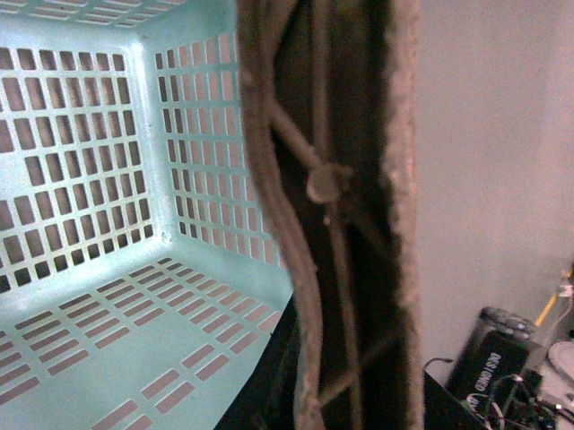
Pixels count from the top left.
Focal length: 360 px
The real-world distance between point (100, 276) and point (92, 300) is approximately 2.8 cm.
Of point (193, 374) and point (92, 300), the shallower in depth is point (193, 374).
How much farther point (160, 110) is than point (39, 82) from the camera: 5.5 cm.
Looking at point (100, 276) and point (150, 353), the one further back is point (100, 276).
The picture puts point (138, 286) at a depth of 31.5 cm.
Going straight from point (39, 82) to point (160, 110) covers 8.8 cm.
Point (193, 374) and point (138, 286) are 11.0 cm apart.
